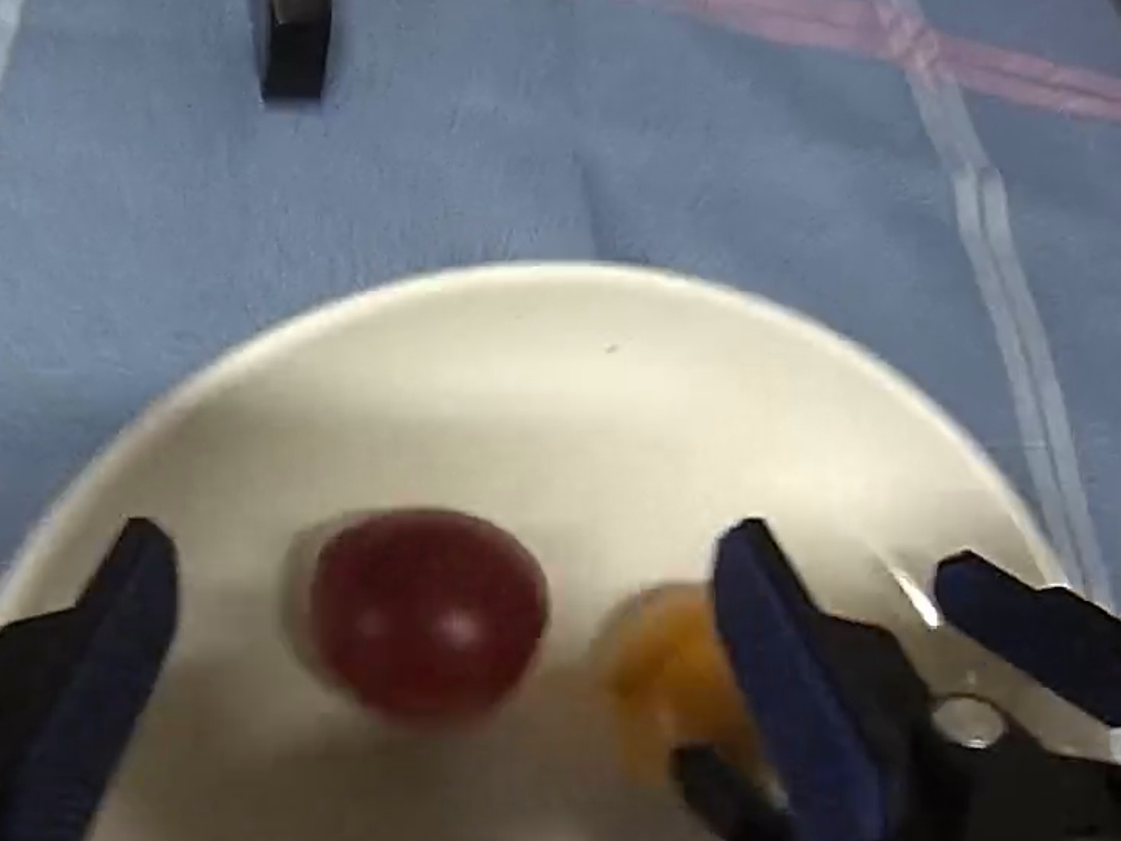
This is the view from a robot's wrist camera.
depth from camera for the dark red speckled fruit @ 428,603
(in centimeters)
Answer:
14.4 cm or so.
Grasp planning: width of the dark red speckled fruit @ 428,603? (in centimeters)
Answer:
3.9 cm
